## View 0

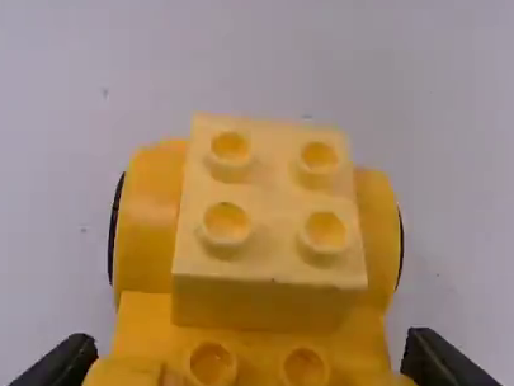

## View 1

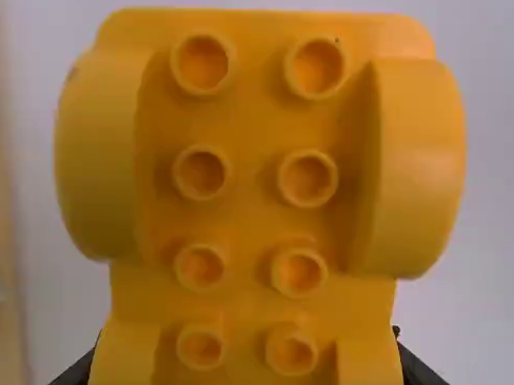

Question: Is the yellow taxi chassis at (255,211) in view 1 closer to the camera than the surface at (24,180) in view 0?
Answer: Yes

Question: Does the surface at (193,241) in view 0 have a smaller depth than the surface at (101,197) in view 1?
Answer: No

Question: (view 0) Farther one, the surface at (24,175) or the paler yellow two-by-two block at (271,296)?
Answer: The surface at (24,175)

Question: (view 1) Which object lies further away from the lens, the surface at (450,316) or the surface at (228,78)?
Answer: The surface at (450,316)

